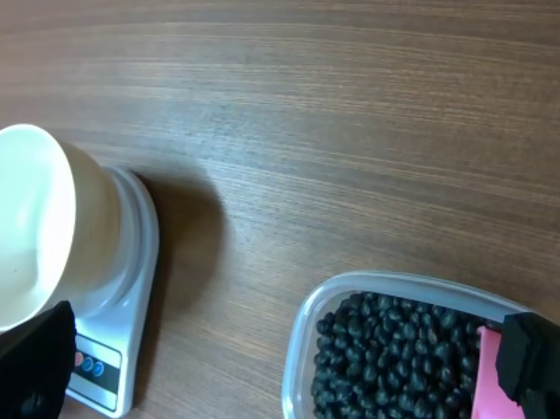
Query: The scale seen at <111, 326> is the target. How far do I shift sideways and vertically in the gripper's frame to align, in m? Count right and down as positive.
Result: -0.164, 0.223
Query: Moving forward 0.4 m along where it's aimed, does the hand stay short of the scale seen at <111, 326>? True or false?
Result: False.
